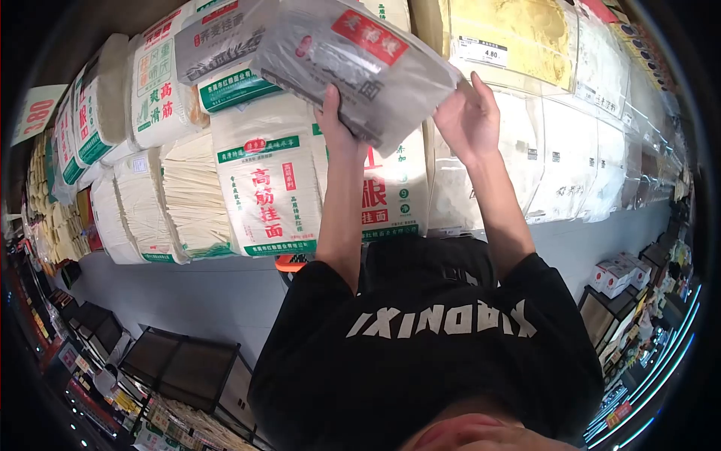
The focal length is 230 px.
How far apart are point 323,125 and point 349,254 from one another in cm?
21.1

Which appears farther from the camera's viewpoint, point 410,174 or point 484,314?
point 410,174

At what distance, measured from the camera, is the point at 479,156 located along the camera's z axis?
27.3 centimetres

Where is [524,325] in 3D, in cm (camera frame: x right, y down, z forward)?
(22.4, 13.4, 22.7)

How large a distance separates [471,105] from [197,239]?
72.1cm

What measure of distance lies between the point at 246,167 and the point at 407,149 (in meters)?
0.348

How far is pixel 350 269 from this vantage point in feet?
1.314

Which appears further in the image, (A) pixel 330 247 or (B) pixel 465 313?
(A) pixel 330 247

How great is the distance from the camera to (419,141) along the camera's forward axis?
0.447 m

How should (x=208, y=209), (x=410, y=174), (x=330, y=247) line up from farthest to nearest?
(x=208, y=209) → (x=410, y=174) → (x=330, y=247)

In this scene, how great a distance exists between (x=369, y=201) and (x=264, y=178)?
0.237m

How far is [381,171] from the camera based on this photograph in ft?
1.531

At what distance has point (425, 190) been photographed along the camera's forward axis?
0.488 m

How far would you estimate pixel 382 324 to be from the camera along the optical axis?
270 millimetres

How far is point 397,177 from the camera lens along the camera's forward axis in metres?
0.470

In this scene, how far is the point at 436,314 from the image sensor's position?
27.3 centimetres

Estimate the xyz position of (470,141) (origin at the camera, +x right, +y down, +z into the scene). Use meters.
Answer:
(0.152, -0.112, 0.268)

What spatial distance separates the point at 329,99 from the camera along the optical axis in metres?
0.254

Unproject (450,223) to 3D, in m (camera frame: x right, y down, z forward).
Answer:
(0.254, -0.004, 0.589)

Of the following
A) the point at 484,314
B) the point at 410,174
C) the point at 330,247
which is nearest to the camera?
the point at 484,314

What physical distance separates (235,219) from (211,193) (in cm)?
10.8

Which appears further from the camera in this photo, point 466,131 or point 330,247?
point 330,247

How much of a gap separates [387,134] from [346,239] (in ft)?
0.580
